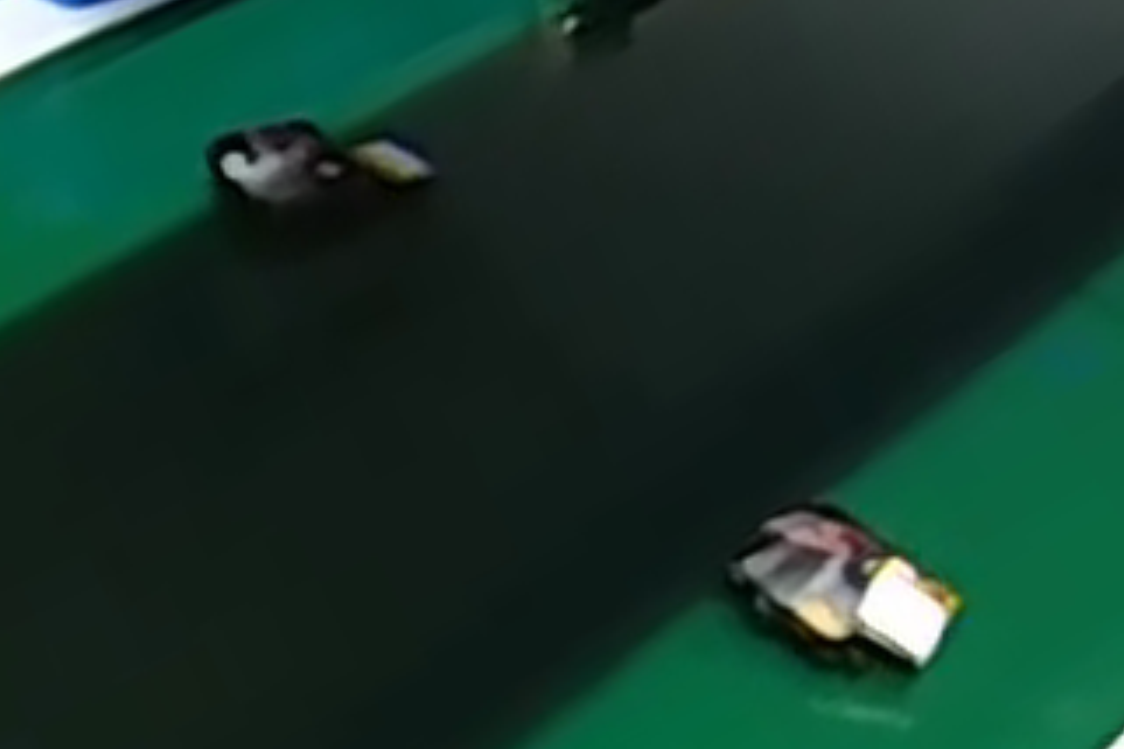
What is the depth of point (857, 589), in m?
0.554
